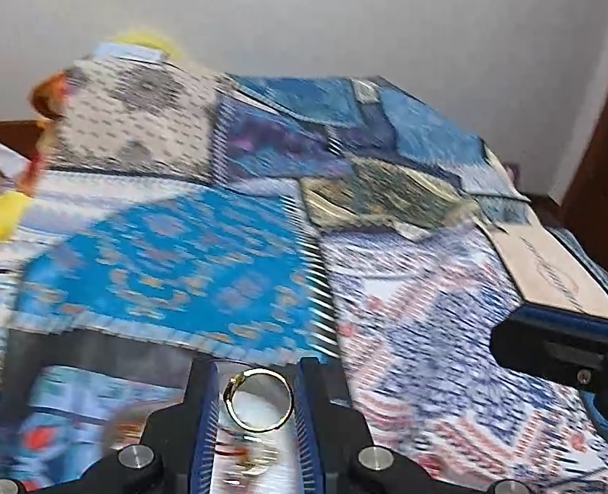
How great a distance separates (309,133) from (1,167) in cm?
62.5

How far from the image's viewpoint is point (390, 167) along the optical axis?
599 millimetres

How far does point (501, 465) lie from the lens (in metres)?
0.205

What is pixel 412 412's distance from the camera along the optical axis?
24.4 cm

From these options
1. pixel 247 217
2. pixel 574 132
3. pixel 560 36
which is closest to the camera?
pixel 247 217

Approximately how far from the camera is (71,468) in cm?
18.7

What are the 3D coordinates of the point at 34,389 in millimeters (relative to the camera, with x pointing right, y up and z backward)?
(-154, -82, -216)

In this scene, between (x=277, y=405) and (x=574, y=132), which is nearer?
(x=277, y=405)

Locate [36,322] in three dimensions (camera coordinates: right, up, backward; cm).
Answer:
(-16.9, -4.8, -24.5)

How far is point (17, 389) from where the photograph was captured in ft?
0.712

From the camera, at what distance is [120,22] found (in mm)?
1216

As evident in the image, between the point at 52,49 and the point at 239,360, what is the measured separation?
1.390 m

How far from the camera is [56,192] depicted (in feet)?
1.613

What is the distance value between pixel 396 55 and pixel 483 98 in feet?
1.563

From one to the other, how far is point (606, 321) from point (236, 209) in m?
0.373

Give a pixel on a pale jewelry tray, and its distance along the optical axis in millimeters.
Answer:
(249,491), 182 millimeters

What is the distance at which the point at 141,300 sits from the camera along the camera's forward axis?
0.911ft

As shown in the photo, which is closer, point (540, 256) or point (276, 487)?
point (276, 487)

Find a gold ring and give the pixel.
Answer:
(258, 400)
